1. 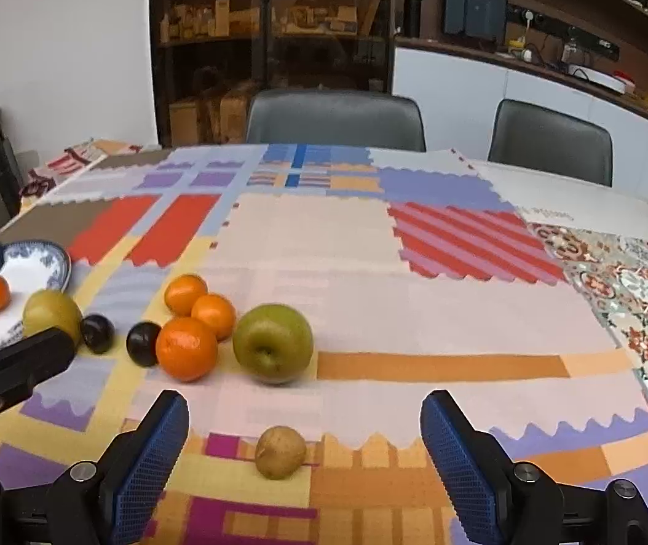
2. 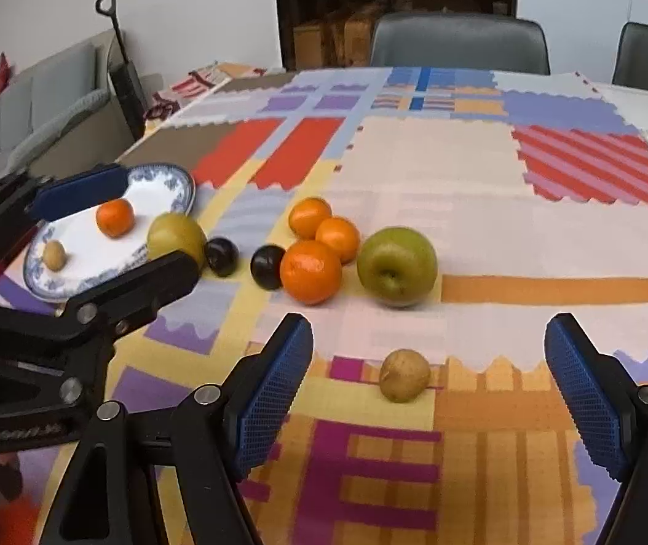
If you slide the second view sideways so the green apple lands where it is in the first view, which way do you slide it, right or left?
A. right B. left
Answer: B
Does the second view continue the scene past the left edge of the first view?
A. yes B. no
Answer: A
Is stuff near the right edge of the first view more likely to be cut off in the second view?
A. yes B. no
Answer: A
